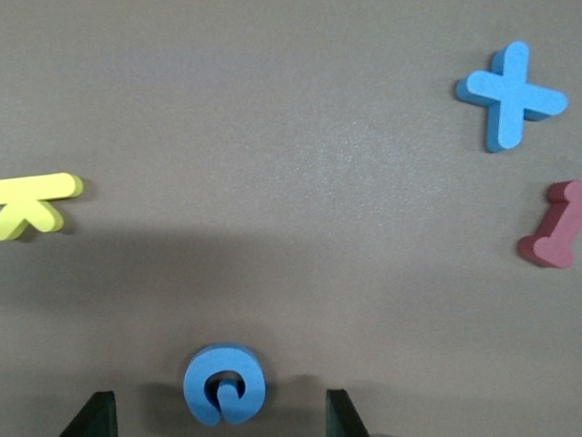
- Measure how far the blue cross is from the gripper's fingertips. [inches]
= 6.2
